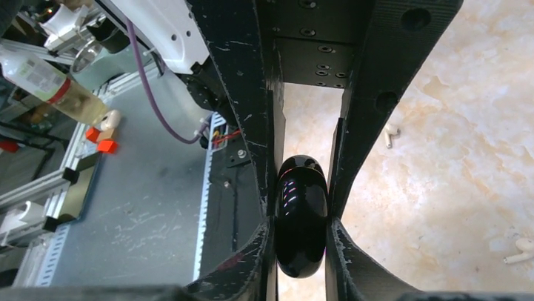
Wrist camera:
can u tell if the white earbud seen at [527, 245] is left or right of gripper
right
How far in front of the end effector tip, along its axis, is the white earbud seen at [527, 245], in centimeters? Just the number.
6.0
